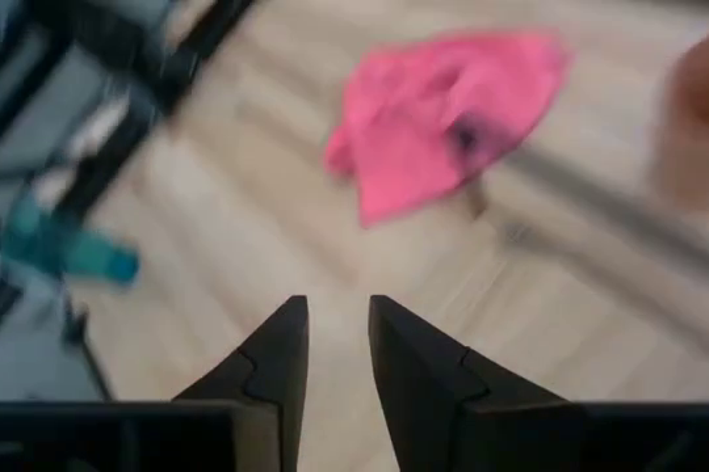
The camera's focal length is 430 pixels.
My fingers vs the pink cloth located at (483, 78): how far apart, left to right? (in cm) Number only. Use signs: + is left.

-17.0

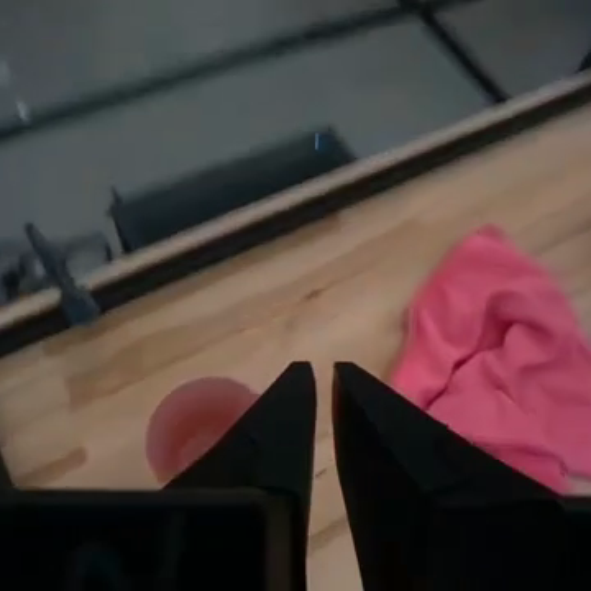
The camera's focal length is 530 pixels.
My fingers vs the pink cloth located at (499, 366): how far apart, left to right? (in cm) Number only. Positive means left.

-17.3

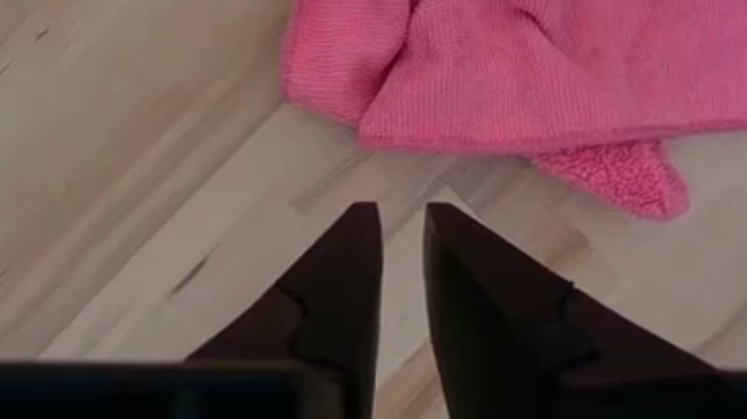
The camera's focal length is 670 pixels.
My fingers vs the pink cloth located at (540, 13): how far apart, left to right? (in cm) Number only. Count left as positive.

-6.1

